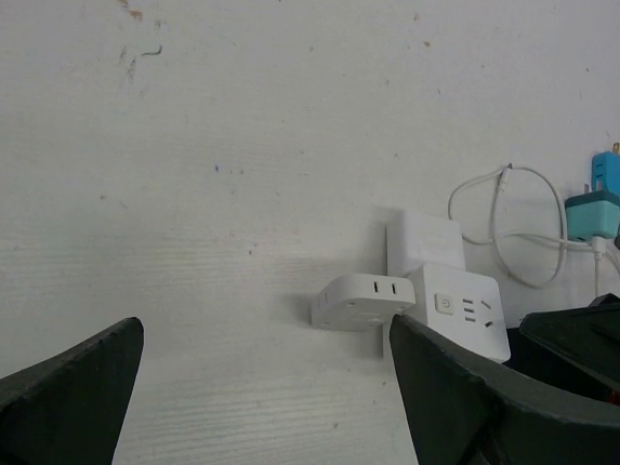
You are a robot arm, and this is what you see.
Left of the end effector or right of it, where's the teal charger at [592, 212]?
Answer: right
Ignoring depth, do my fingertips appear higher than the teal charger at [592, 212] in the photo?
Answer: no
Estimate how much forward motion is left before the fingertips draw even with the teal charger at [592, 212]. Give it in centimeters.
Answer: 22.0
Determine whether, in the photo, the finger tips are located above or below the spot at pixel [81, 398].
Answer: above
